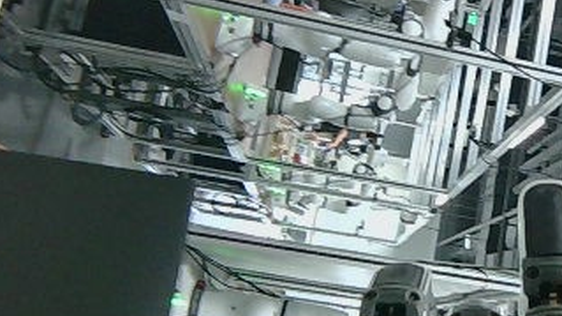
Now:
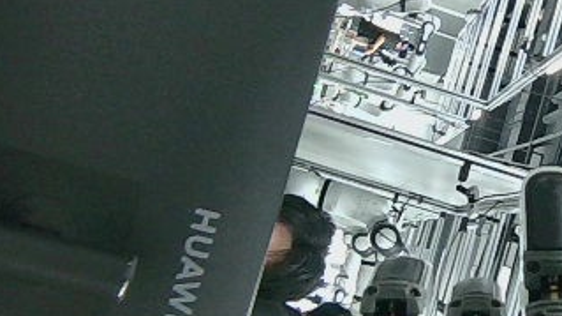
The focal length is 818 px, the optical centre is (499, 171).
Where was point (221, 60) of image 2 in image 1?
[70, 295]
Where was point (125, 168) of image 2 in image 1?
out of view
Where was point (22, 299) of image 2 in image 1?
out of view
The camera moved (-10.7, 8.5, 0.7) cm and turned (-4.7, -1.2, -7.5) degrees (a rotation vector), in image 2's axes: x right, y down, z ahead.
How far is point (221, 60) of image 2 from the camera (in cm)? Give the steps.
In image 1: (70, 295)
Lens distortion: small
Without the rotation = (70, 295) rotated by (4.7, 1.2, 7.5) degrees = (86, 172)
Shift in x = 86 - 221 = -135 px
Pixels from centre = 86 - 499 = -413 px
Depth = (focal length * move right - pixels from centre * move ahead) / shift = (818 * (-10.7) - (-413) * 0.7) / (-135) = (-8752.6 - (-289.1)) / (-135) = -8463.5 / (-135) = 62.7 cm
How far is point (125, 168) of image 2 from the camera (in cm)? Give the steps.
In image 1: out of view, so can't triangulate
Estimated depth ~ 61.1 cm
